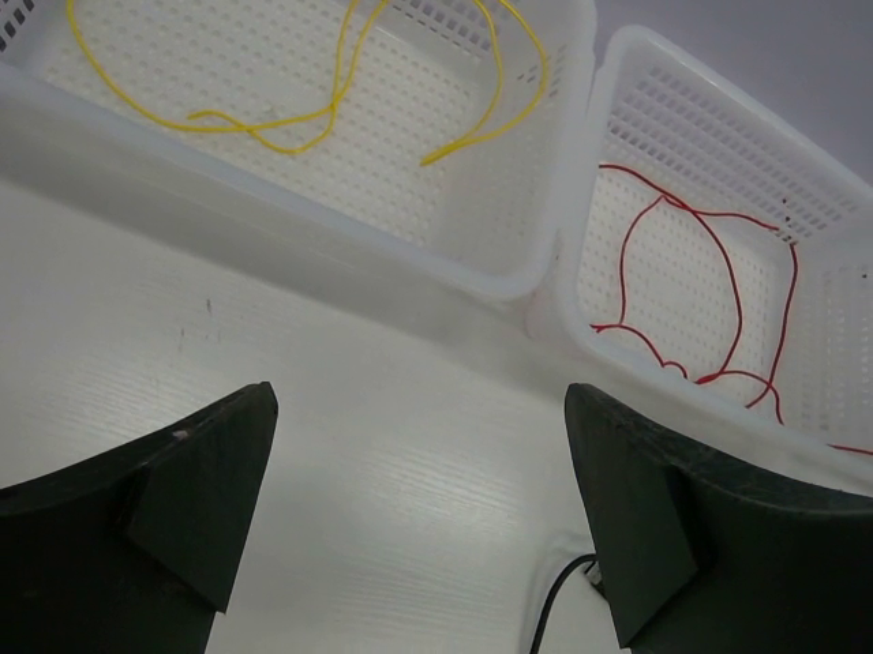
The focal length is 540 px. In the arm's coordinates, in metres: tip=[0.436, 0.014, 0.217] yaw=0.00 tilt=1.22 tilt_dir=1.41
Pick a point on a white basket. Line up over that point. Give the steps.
White basket: at (471, 218)
Going straight down, the gripper lands at: (300, 450)
Gap right in the image: about 0.099 m
Gap up in the image: about 0.159 m
Image right, in the arm's axes = (cos(yaw), sin(yaw)) = (cos(0.00), sin(0.00)) = (1.000, 0.000)
Image up, in the arm's axes = (-sin(yaw), cos(yaw)) = (0.000, 1.000)
Move = gap right * image right + gap up * image up = 0.099 * (1.000, 0.000) + 0.159 * (0.000, 1.000) = (0.099, 0.159) m
Target = tip + move = (0.436, 0.014) + (0.099, 0.159) = (0.535, 0.173) m
Length of the move = sqrt(0.099^2 + 0.159^2) = 0.187 m
Lined up to begin with (within 0.02 m)? 0.187 >= 0.02, so no
